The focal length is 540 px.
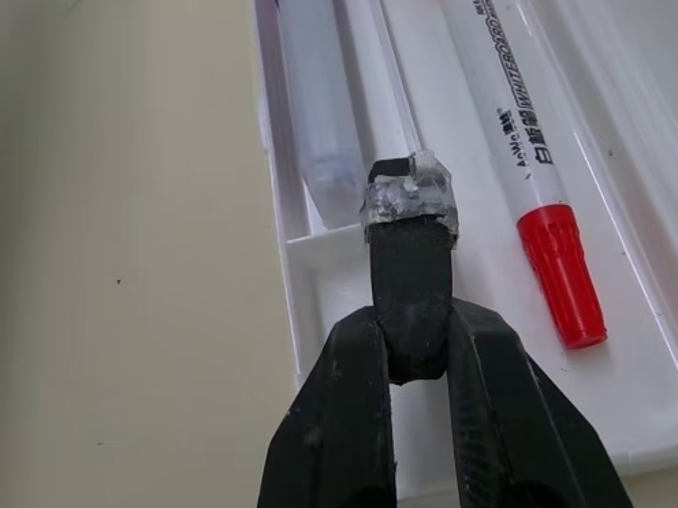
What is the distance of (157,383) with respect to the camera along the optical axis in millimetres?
145

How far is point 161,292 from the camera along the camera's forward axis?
0.518 ft

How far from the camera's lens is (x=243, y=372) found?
0.142m

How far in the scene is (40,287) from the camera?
16.8cm

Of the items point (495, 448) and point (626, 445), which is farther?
point (626, 445)

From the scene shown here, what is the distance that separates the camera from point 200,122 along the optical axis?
0.185 metres

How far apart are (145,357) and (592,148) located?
0.135 meters

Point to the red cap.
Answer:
[561, 273]

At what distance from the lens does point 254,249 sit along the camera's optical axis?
0.522 feet

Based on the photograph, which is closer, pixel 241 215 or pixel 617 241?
pixel 617 241

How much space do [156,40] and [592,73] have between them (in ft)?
0.517

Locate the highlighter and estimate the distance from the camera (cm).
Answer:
(310, 89), 14.7 cm

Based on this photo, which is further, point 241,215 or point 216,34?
point 216,34

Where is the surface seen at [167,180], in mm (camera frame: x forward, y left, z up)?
(176, 56, 24)

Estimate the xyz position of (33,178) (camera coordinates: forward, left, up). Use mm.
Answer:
(189, 106, 26)

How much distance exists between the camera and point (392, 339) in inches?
3.50

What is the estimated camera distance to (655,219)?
12.6 centimetres

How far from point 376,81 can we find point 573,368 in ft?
0.347

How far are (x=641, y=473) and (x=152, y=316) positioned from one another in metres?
0.131
